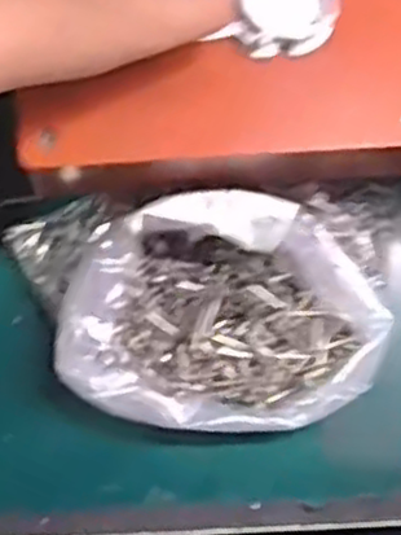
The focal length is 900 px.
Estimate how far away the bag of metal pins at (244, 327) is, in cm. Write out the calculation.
Edges: (57, 316), (394, 316)
Real size ~ 13.1 cm
Size in pixels = 394 - 57 = 337 px
Distance from the camera = focal length * real size / size in pixels = 900 * 13.1 / 337 = 35.0 cm
